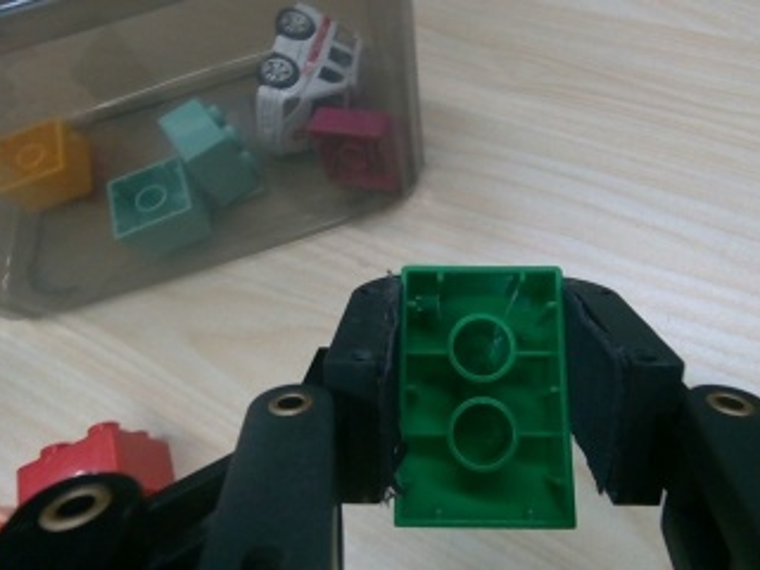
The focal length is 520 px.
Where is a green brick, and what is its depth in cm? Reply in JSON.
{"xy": [480, 395], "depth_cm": 9.0}
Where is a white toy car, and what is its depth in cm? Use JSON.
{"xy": [305, 62], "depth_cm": 14.6}
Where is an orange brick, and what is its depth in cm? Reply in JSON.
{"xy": [46, 160], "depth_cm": 14.6}
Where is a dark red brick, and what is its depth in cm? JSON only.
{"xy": [355, 143], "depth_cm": 18.3}
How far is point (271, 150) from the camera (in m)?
0.172
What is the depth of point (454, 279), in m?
0.095
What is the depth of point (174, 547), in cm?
6.0
